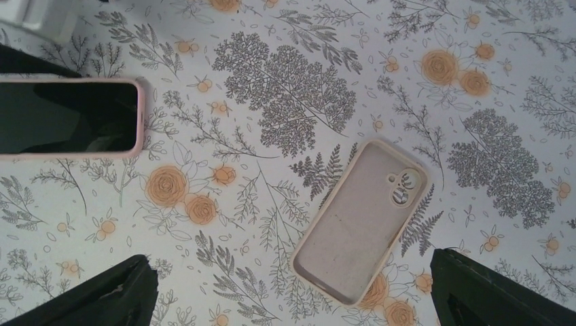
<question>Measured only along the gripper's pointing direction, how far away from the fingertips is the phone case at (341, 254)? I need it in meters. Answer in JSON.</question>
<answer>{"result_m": 0.145}</answer>
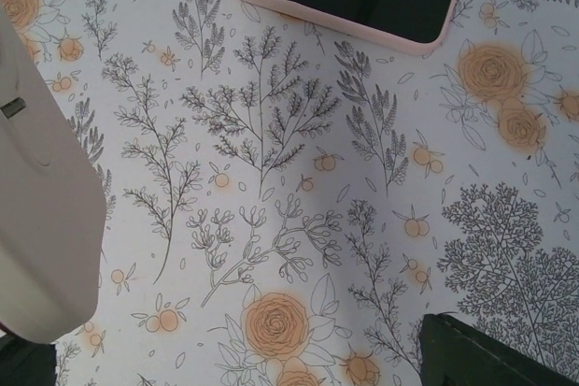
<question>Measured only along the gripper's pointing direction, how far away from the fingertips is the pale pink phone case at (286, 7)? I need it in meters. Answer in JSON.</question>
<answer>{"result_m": 0.234}</answer>
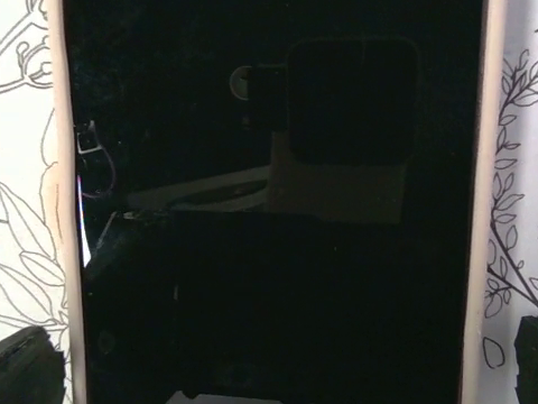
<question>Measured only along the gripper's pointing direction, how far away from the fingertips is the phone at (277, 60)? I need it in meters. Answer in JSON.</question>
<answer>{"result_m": 0.015}</answer>
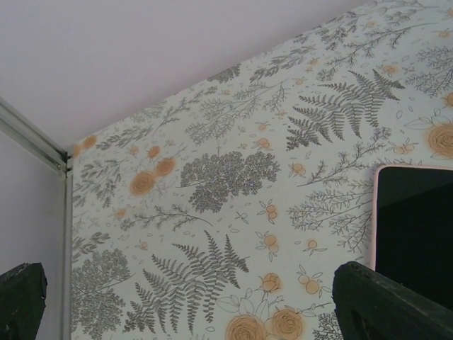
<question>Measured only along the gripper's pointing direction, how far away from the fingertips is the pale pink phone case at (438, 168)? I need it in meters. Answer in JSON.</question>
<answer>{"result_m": 0.207}</answer>
